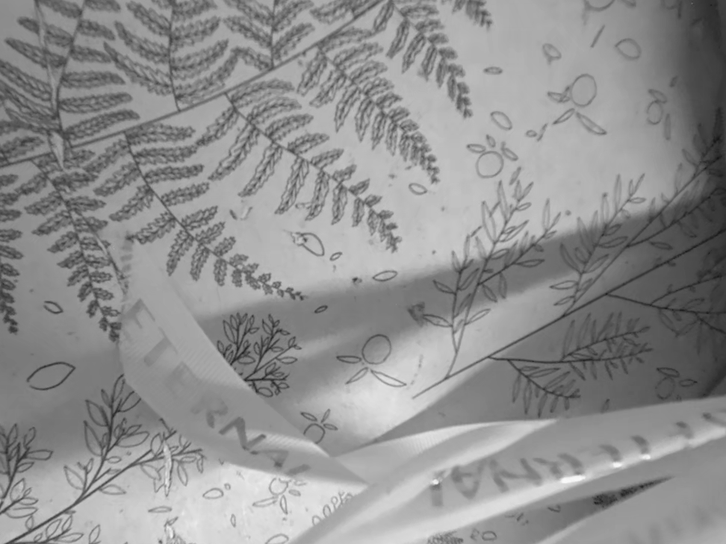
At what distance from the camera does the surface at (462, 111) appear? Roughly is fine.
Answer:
14 cm.
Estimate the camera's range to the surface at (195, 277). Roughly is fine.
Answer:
12 cm.
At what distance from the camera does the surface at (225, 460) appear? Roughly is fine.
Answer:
13 cm.
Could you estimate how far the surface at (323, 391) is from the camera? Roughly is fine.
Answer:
13 cm.
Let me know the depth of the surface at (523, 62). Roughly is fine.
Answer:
15 cm.
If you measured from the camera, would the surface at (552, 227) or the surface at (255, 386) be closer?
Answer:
The surface at (255, 386).
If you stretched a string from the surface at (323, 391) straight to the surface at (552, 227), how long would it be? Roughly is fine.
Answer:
8 cm.
